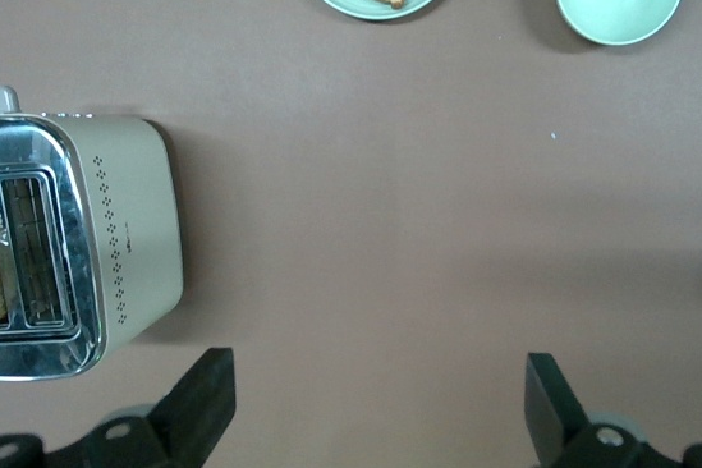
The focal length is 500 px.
**Tell me the sideways offset of the toaster at pixel (83, 244) relative to the end effector. (in cm) Roughly is fine. Leave out the unit. Use signs: + is right.**
-29

**What is the distance between the camera and the toaster at pixel (83, 244), in cm? Roughly is fine. Leave out the unit.**
45

